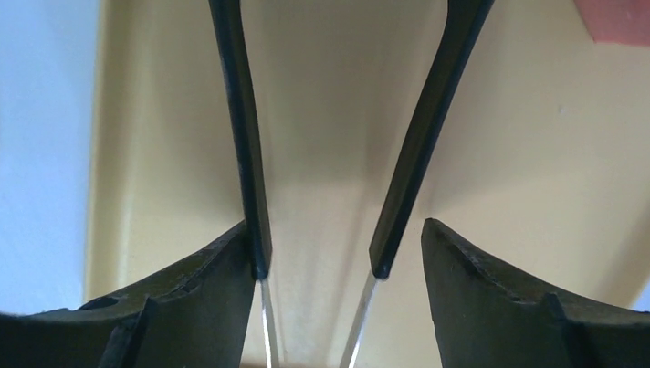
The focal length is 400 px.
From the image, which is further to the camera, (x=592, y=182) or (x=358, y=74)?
(x=592, y=182)

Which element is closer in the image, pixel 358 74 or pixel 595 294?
pixel 358 74

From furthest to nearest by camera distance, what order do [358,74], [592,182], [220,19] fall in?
[592,182] → [358,74] → [220,19]

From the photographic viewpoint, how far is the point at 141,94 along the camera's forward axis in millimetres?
133

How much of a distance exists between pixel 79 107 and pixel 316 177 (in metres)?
0.08

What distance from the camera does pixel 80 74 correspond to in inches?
5.23

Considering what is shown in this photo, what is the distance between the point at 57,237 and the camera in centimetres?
15.5

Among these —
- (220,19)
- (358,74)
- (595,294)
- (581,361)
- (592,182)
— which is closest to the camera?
(581,361)

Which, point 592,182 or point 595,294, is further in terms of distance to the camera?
point 595,294

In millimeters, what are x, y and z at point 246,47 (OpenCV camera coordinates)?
(-25, -43, 124)

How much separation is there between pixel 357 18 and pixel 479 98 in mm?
52

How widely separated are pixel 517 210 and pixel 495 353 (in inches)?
3.76

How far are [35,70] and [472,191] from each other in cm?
15.9

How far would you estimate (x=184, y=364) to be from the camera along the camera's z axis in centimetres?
7.8

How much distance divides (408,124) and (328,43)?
0.04 metres

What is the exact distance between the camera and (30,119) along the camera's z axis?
13.8 centimetres

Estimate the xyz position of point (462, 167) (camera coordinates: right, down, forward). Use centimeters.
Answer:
(5.3, -0.6, 14.9)

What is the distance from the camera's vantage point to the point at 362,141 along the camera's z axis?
14.3 cm

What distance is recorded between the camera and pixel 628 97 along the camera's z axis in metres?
0.14

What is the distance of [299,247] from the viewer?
16.0cm

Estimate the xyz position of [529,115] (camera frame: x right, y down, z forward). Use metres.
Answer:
(0.076, -0.025, 0.142)

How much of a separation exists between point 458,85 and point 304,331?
12.3cm

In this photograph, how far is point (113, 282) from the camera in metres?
0.16
